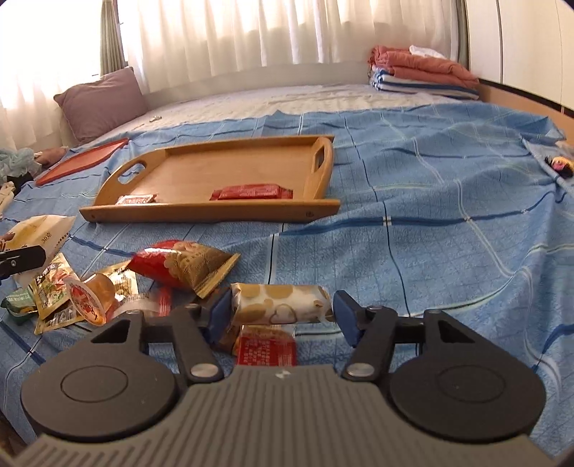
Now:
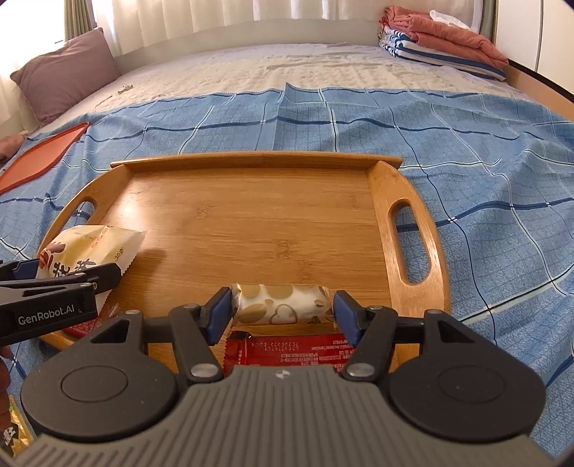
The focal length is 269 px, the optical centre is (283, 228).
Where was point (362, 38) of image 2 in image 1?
[354, 78]
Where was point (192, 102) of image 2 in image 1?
[210, 124]
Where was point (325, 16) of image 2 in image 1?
[321, 60]
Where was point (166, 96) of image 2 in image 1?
[191, 122]
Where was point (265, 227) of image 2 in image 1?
[245, 166]
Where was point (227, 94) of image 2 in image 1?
[235, 119]
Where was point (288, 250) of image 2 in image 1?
[255, 172]
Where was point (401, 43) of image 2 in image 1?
[381, 78]
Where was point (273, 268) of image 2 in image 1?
[245, 177]
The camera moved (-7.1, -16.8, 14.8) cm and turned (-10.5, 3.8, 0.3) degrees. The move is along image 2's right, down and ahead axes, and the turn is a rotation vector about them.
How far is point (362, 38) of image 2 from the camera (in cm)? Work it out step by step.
In image 1: (354, 78)
Lens distortion: too large to triangulate
Depth by eye ≈ 108.2 cm
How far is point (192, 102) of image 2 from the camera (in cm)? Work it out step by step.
In image 1: (210, 124)
Lens distortion: too large to triangulate
Depth by eye ≈ 49.7 cm
